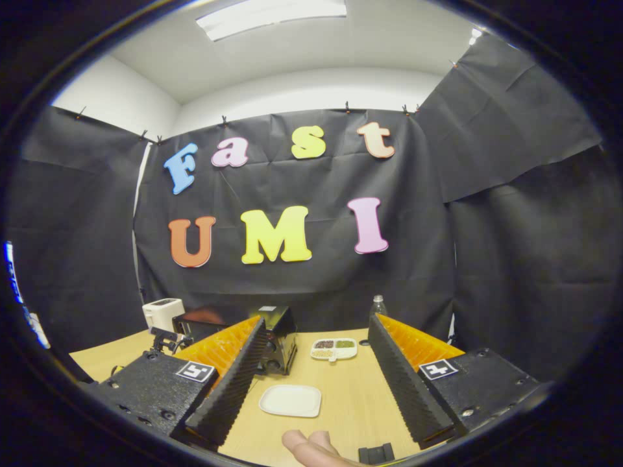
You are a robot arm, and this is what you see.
Query: How much distance separates the camera from the spot at pixel [401, 107]?
Result: I'd estimate 1.140 m.
Query: Please tell me whether the spot at pixel [153, 238] or the spot at pixel [267, 309] is farther from the camera.
Result: I'd go with the spot at pixel [153, 238].
Query: Is the camera more than 0.6 m away from the spot at pixel [188, 152]?
Result: Yes.
Query: What is the direct line distance between the spot at pixel [448, 165] and the spot at pixel [389, 335]?
Result: It comes to 1.155 m.
